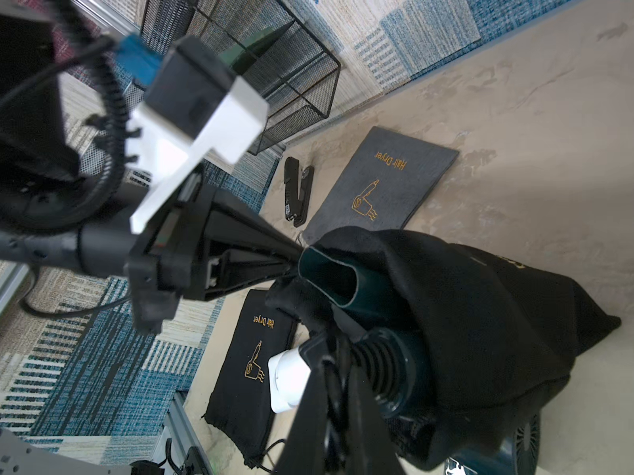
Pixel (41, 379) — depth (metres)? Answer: Pixel (41, 379) is at a depth of 0.615 m.
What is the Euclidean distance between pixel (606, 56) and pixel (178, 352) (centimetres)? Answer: The straight-line distance between pixel (606, 56) and pixel (178, 352) is 97.7 cm.
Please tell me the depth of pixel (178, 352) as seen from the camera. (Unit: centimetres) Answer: From the lens, pixel (178, 352) is about 76.8 cm away.
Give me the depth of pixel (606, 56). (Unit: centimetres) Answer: The estimated depth of pixel (606, 56) from the camera is 26.0 cm.
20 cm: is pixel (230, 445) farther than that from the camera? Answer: yes
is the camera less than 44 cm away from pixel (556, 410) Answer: yes
